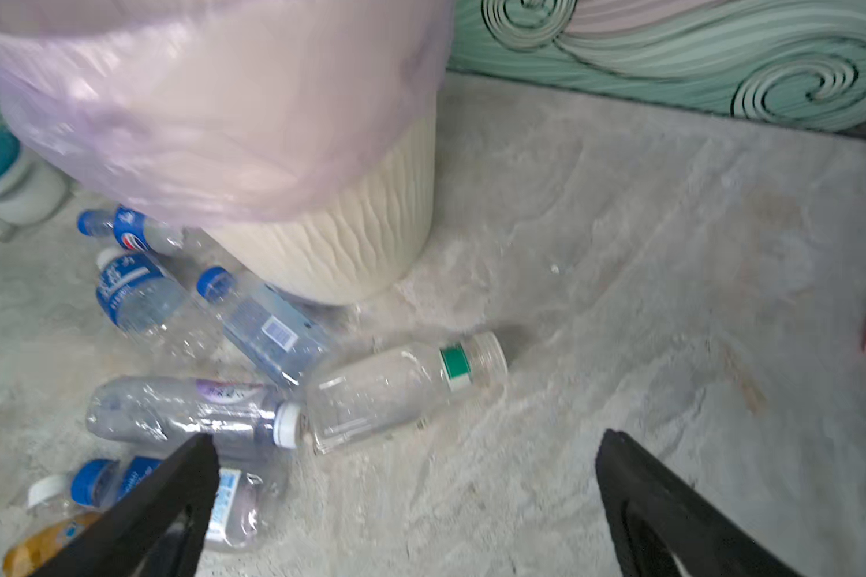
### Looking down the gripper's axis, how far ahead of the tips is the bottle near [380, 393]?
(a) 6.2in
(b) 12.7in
(a)

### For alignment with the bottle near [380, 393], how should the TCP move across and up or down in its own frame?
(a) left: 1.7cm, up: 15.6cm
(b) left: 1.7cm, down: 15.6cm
(b)

